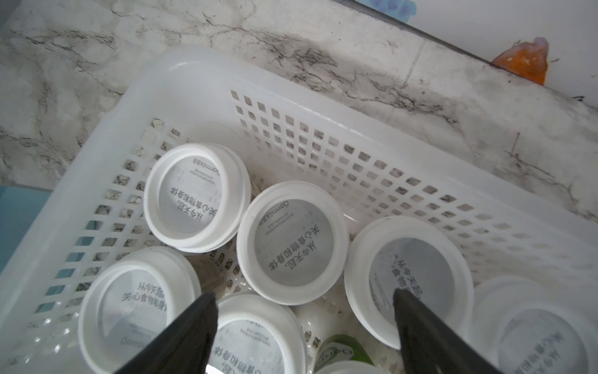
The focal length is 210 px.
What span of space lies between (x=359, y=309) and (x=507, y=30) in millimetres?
293

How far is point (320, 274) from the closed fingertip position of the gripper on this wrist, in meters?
0.028

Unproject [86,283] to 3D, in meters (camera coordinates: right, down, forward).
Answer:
(-0.141, 0.060, 0.137)

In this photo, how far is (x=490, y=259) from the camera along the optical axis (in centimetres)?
14.3

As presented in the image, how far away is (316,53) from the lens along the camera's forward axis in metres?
0.243

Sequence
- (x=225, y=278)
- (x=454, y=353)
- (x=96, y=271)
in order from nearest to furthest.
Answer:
1. (x=454, y=353)
2. (x=96, y=271)
3. (x=225, y=278)

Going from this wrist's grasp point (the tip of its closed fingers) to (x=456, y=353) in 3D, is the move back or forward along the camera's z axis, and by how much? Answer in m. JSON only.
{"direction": "back", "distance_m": 0.032}

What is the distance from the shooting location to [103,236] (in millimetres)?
133

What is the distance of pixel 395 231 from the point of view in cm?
12.4

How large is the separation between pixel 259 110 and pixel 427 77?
20.2 centimetres

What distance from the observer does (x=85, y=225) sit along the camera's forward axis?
12.1 cm

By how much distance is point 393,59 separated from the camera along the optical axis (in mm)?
237

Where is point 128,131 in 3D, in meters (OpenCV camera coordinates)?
(-0.100, -0.029, 0.121)

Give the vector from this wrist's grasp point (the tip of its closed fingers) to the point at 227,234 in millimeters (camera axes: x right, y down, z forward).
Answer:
(-45, -23, 32)

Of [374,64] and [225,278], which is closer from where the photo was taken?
[225,278]

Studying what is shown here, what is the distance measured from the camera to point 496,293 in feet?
0.392

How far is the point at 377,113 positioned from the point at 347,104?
3.3cm

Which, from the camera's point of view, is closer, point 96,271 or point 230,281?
point 96,271

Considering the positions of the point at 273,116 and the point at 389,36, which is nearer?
the point at 273,116

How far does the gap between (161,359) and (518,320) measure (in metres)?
0.170

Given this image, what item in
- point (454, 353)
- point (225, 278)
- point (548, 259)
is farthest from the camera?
point (225, 278)

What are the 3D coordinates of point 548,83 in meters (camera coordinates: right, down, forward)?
(0.261, -0.100, 0.220)

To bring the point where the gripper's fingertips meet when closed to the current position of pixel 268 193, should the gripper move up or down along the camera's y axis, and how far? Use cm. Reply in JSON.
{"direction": "up", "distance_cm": 4.6}

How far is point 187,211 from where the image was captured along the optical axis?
0.430ft

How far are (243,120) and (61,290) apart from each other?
0.489 feet

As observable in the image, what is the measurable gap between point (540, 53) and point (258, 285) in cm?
33.4

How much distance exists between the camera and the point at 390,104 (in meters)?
0.228
